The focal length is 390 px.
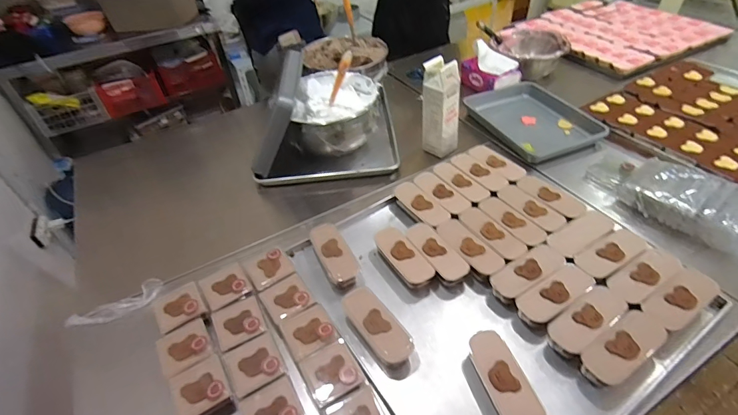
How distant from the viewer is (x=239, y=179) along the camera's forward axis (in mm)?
1186

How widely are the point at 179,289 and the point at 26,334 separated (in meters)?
0.841

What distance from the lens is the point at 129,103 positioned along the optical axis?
191.6 cm

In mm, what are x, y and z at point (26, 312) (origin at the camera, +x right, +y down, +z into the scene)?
(-1104, 340, 1257)

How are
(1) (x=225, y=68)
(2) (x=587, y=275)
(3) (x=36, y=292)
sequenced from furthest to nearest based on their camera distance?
(1) (x=225, y=68) > (3) (x=36, y=292) > (2) (x=587, y=275)

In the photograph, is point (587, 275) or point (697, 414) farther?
point (697, 414)

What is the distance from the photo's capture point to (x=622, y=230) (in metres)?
0.812

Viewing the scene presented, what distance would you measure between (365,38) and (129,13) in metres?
1.226

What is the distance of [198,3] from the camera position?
75.75 inches

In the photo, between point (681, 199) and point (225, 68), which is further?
point (225, 68)

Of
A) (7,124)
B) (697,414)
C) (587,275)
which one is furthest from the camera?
(7,124)

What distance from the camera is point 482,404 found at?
61.0 centimetres

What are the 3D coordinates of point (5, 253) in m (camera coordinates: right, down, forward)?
(-1.186, 0.151, 1.271)

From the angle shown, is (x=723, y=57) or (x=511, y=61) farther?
(x=723, y=57)

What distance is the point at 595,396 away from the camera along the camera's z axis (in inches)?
23.24

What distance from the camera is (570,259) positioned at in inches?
29.23

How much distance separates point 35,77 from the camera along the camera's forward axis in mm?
1788

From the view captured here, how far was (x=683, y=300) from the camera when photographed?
26.21 inches

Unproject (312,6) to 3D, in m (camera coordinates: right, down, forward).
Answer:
(-0.212, -0.752, 1.456)

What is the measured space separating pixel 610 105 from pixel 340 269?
899 mm

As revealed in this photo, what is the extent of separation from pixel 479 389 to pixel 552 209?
41.7 centimetres

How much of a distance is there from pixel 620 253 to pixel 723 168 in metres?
0.398

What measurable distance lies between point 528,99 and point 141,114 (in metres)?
1.840
